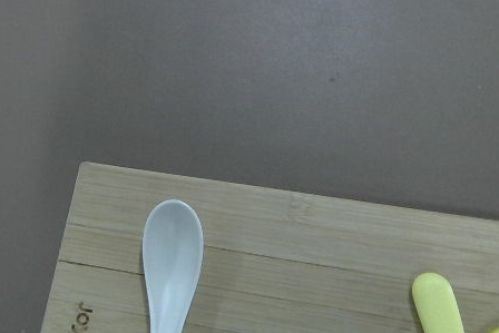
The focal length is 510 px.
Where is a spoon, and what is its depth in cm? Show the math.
Location: (172, 247)
Opposite edges: (146, 285), (196, 285)
Apparent span = 196 - 146 = 50 px
Real span ~ 2.9 cm
Distance = focal length * real span / apparent span = 510 * 2.9 / 50 = 29.6 cm
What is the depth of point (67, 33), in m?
0.390
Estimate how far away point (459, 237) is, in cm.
30.7
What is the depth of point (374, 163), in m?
0.341
